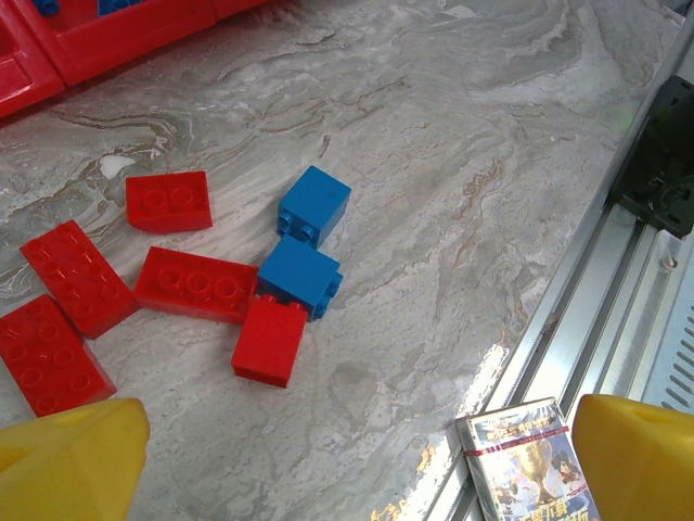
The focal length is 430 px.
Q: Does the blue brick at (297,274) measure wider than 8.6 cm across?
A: No.
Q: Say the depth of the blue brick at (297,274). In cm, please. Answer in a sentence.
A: Looking through the camera, the blue brick at (297,274) is about 24.6 cm away.
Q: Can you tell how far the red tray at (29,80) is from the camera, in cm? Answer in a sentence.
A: The estimated depth of the red tray at (29,80) from the camera is 26.6 cm.
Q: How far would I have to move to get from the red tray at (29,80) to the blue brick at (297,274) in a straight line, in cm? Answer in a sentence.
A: From the red tray at (29,80) to the blue brick at (297,274) it is 21.2 cm.
